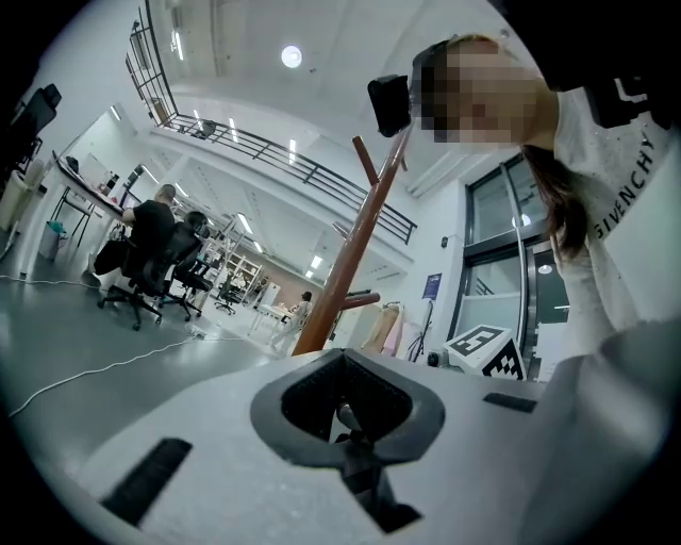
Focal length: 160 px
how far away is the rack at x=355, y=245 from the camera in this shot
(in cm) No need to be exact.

22 cm

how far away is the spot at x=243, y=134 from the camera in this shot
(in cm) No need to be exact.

287 cm

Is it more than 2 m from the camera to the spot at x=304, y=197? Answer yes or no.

yes

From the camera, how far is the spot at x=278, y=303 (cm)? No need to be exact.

559 cm

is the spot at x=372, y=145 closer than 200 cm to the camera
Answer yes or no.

no

